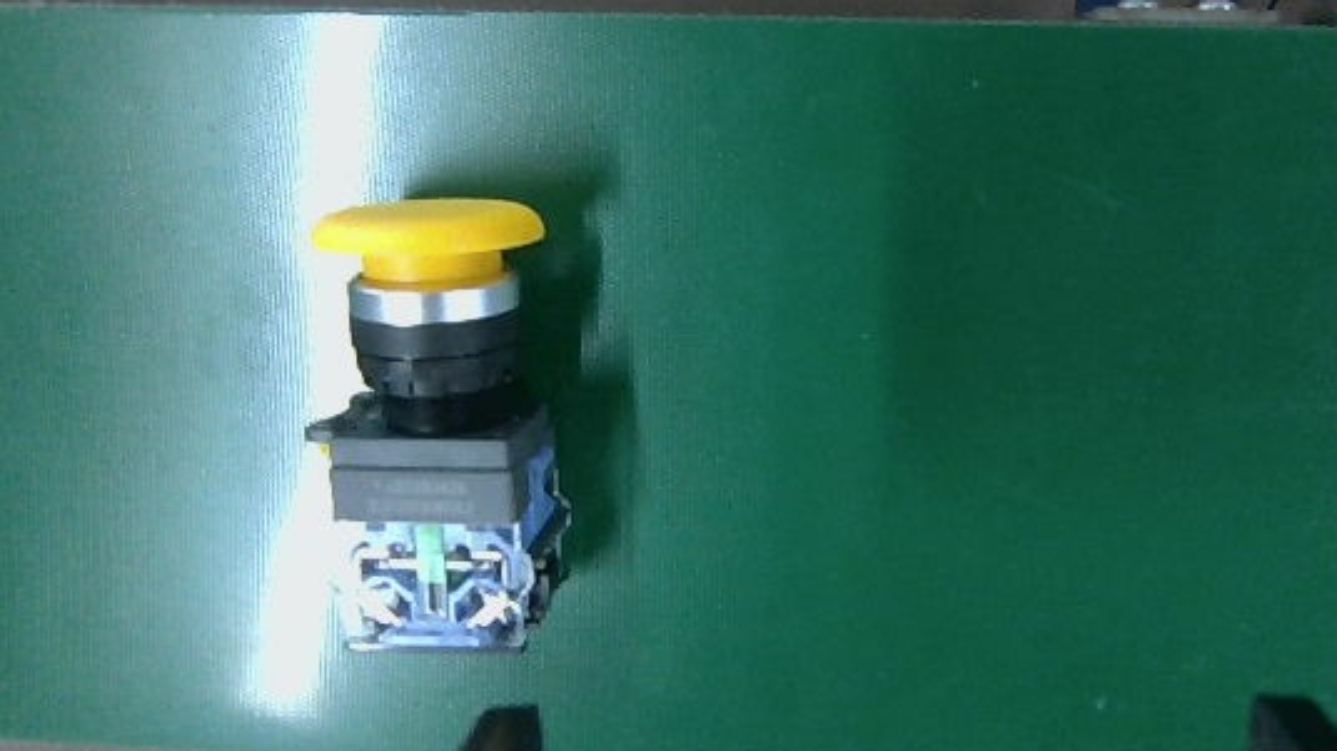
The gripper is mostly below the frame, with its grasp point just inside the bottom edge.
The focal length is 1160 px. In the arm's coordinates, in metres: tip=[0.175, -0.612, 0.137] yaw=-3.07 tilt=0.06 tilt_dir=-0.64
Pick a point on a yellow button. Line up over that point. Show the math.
Yellow button: at (430, 240)
Where the gripper would land: (879, 577)
Error right in the picture ≈ -0.073 m
Error up in the picture ≈ 0.068 m
Picture right, in the arm's axes = (cos(yaw), sin(yaw)) = (cos(-3.07), sin(-3.07)) = (-0.997, -0.072)
Picture up, in the arm's axes = (-sin(yaw), cos(yaw)) = (0.072, -0.997)
Move = error right × picture right + error up × picture up = -0.073 × (-0.997, -0.072) + 0.068 × (0.072, -0.997) = (0.078, -0.063) m
Target = tip + move = (0.175, -0.612) + (0.078, -0.063) = (0.253, -0.675) m
Distance to move = √(0.078² + (-0.063)²) = 0.100 m
Lined up before moving (within 0.02 m)? 0.100 ≥ 0.02, so no
